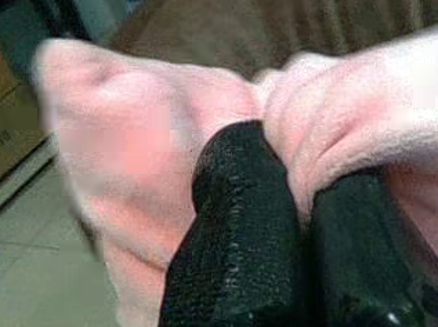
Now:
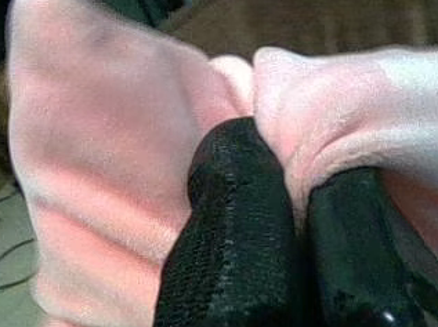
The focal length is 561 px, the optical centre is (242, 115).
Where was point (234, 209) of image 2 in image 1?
on the gripper
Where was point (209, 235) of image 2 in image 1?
on the gripper
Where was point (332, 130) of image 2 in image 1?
moved
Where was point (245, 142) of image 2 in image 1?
on the gripper
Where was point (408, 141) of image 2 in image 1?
moved
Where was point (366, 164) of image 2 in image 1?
on the gripper
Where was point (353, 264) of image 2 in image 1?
on the gripper
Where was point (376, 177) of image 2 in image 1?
on the gripper
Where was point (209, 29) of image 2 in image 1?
out of view
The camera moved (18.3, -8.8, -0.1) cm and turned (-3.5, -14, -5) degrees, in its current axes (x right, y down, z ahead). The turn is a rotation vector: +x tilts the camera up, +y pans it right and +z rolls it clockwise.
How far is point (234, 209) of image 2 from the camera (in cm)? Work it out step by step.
Same point in image 1: it moves with the camera, so can't triangulate
Estimated depth ≈ 6.7 cm
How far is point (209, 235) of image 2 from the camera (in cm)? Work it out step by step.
Same point in image 1: it moves with the camera, so can't triangulate
Estimated depth ≈ 6.6 cm
